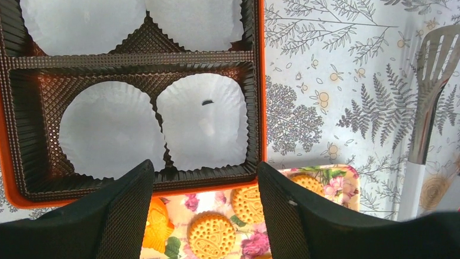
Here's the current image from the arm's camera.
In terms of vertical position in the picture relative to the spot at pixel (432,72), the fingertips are further down.
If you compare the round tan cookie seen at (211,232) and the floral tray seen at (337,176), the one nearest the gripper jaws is the round tan cookie.
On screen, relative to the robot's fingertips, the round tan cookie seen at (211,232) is lower.
